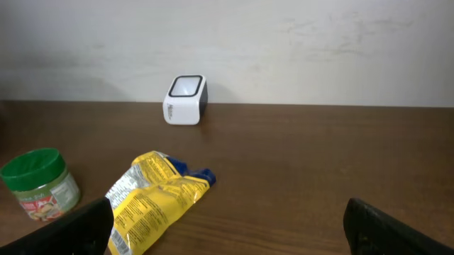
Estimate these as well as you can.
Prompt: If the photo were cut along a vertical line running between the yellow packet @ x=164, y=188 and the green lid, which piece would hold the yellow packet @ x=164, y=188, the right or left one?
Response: right

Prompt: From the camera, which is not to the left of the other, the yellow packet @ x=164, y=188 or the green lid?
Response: the yellow packet

